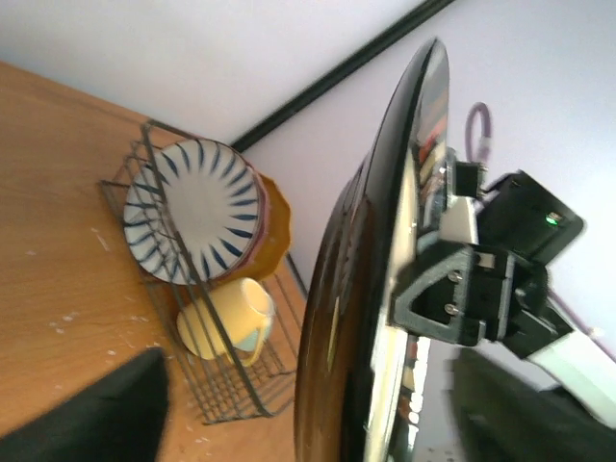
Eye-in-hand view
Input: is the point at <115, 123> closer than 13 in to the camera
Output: No.
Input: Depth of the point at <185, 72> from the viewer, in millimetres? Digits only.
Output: 695
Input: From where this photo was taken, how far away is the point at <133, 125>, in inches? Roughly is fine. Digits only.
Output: 27
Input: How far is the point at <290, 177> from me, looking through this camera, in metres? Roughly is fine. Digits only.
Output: 0.99
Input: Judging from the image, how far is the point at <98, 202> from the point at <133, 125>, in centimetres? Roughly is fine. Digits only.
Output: 23
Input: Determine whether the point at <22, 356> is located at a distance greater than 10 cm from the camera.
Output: Yes.
